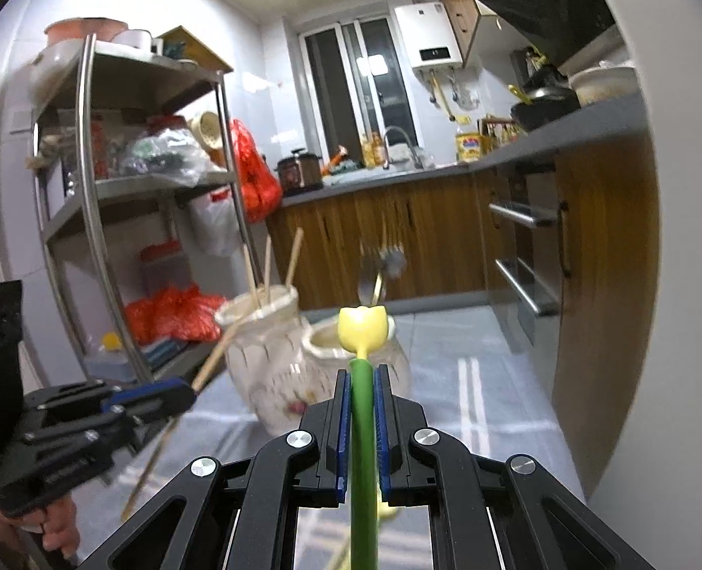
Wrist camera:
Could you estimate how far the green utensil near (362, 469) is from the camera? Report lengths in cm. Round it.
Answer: The camera is 10 cm from the green utensil near (362, 469).
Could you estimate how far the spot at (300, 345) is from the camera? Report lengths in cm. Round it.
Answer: The camera is 26 cm from the spot at (300, 345).
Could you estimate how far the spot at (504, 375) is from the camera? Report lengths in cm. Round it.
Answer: The camera is 29 cm from the spot at (504, 375).
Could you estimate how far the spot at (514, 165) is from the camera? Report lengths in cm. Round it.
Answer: The camera is 75 cm from the spot at (514, 165).
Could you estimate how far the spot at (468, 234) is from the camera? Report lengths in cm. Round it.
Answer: The camera is 155 cm from the spot at (468, 234).
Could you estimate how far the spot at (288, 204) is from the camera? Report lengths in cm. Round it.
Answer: The camera is 172 cm from the spot at (288, 204).
